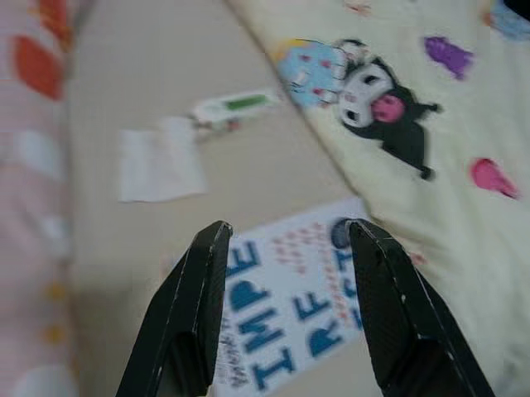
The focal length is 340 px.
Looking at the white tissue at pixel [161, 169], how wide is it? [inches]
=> 3.4 inches
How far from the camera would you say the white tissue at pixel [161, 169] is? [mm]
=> 374 millimetres
